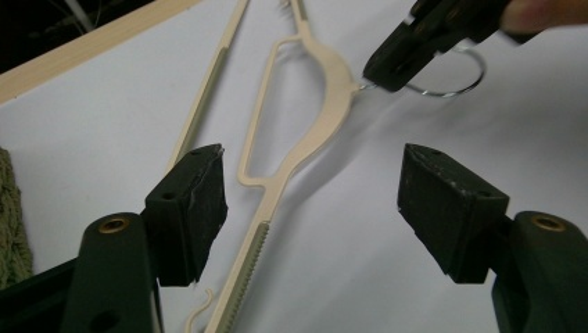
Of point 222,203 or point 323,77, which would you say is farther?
point 323,77

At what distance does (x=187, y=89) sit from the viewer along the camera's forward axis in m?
0.27

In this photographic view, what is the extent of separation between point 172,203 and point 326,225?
0.404ft

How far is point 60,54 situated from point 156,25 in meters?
0.13

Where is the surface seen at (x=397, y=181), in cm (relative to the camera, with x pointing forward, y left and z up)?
(19.4, -6.8, -1.0)

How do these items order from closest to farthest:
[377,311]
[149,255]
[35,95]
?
[149,255] < [377,311] < [35,95]

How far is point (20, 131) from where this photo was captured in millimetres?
260

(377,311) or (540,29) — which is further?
(377,311)

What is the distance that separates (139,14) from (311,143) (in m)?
0.33

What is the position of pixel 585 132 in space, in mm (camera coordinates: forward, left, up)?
(202, -198, 23)

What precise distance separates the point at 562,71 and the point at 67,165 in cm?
39.4

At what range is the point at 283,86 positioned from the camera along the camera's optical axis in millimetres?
254

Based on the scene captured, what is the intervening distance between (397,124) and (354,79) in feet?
0.19

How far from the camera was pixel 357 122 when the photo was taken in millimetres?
225

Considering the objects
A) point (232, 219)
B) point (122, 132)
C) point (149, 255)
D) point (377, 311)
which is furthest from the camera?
point (122, 132)

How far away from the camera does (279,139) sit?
222 millimetres

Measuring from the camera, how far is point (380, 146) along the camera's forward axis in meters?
0.21

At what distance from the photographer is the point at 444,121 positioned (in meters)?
0.22

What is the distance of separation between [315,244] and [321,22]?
0.760 feet

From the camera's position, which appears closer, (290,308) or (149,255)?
(149,255)

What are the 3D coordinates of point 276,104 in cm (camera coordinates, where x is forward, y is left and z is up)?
(24.3, 1.3, 4.9)

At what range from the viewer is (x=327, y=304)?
15.6 centimetres

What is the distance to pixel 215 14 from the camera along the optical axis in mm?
334
